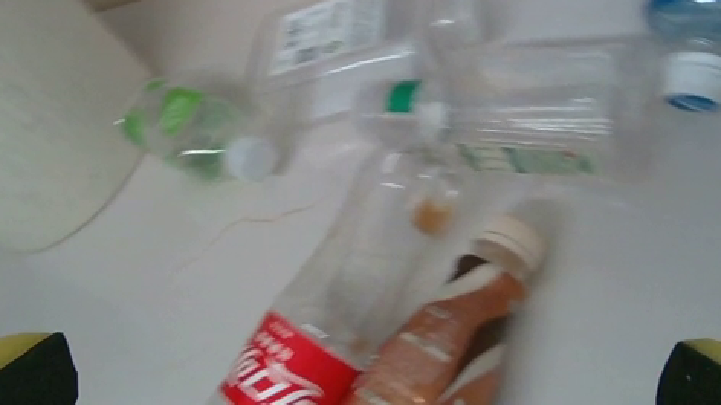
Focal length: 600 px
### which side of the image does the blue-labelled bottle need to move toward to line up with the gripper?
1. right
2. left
2. left

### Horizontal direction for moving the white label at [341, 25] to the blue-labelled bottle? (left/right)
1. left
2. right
2. right

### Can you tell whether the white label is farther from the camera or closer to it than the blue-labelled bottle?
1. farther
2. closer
1. farther

